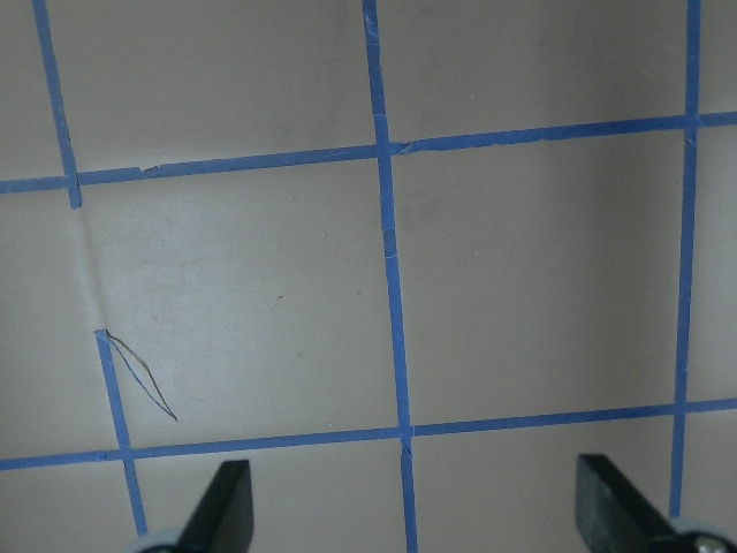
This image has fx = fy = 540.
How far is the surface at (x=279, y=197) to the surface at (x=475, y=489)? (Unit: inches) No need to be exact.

about 12 inches

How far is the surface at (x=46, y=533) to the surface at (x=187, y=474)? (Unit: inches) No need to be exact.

about 6 inches

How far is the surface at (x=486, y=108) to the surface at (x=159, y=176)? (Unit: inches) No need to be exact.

about 10 inches

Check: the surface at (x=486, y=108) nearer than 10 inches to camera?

no

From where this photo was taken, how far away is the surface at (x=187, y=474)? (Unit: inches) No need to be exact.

about 19 inches

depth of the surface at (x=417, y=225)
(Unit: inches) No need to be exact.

about 17 inches

